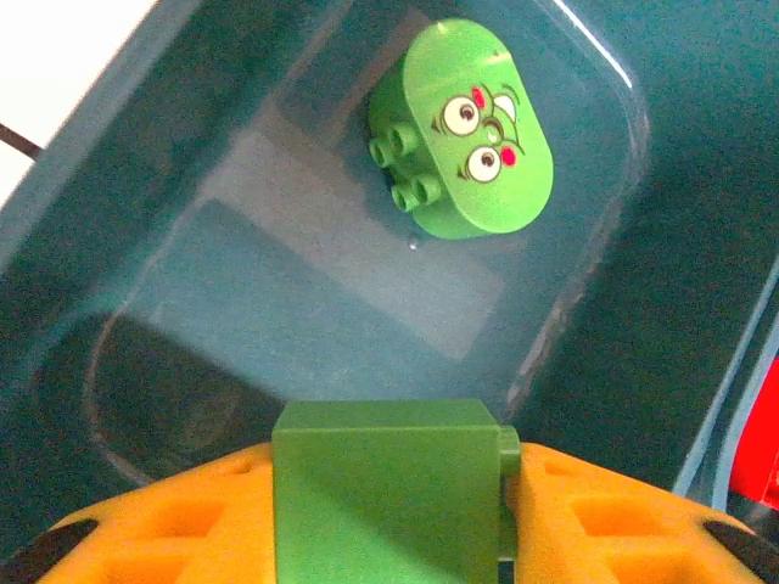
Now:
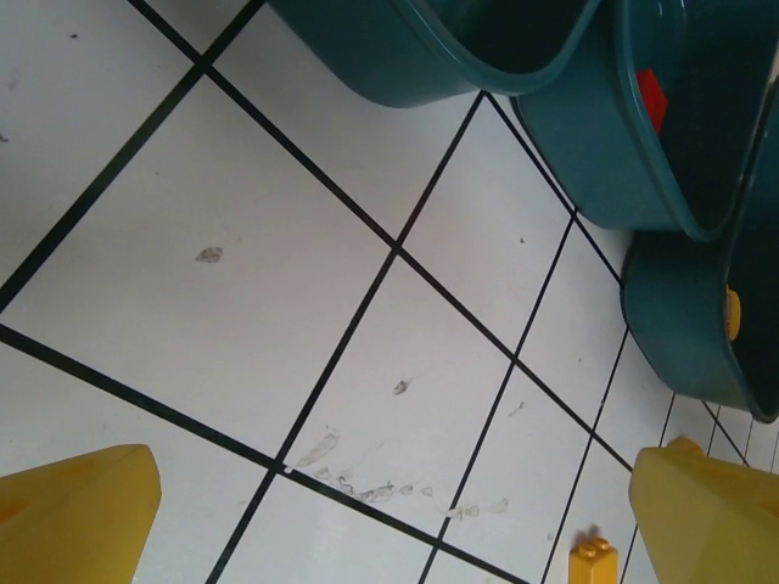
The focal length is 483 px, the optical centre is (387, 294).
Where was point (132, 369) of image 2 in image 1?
out of view
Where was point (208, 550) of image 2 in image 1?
out of view
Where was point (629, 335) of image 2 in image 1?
out of view
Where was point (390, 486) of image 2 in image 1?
out of view
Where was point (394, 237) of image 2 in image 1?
out of view
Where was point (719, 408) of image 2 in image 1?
out of view
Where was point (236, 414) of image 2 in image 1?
out of view
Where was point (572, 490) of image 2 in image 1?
out of view
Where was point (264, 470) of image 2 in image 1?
out of view
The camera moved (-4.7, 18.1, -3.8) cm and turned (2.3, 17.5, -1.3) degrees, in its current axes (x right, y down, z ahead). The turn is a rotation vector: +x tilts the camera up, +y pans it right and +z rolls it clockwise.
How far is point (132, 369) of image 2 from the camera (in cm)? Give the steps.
Match in image 1: out of view, so can't triangulate
Depth ~ 14.6 cm
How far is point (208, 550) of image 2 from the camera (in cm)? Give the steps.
Match in image 1: out of view, so can't triangulate
Depth ~ 16.1 cm
